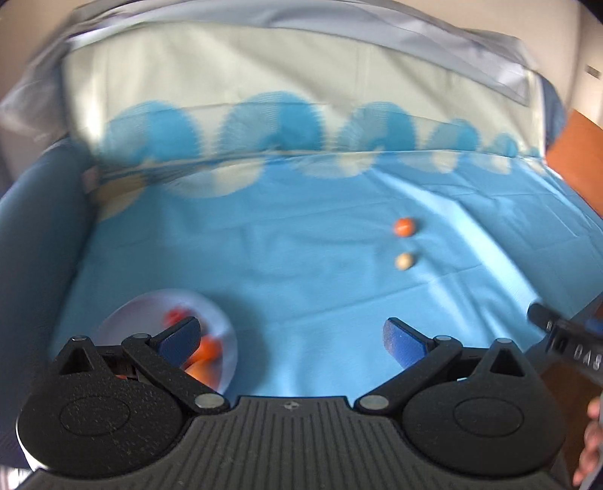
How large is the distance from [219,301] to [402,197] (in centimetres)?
44.2

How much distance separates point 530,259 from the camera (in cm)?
46.3

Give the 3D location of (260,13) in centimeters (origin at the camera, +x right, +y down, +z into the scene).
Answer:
(-7.3, -51.0, 43.7)

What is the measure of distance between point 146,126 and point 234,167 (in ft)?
0.765

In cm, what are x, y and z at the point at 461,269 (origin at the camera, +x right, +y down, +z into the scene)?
(29.9, 3.1, 44.0)

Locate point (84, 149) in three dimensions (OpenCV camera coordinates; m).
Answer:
(-0.494, -0.242, 0.494)

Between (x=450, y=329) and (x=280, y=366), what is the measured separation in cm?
24.9

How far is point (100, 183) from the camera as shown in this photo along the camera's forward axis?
542mm

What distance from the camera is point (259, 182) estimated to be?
60.6 cm

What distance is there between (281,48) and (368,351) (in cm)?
62.4

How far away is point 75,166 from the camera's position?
463mm

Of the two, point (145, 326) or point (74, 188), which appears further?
point (74, 188)

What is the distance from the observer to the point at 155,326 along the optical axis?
1.118 feet

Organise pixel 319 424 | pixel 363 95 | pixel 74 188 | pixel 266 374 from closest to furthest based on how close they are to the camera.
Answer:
pixel 319 424 → pixel 266 374 → pixel 74 188 → pixel 363 95

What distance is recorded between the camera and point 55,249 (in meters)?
0.360

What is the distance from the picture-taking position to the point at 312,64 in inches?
21.63

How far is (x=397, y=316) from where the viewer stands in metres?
0.378

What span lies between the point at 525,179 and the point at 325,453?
3.638 ft

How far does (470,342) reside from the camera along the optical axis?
0.336m

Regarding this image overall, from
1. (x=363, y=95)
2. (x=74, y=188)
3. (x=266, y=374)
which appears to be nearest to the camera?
(x=266, y=374)

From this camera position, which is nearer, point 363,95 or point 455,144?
point 363,95

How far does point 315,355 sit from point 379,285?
0.155 m

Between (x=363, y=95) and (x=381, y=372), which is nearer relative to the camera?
(x=381, y=372)
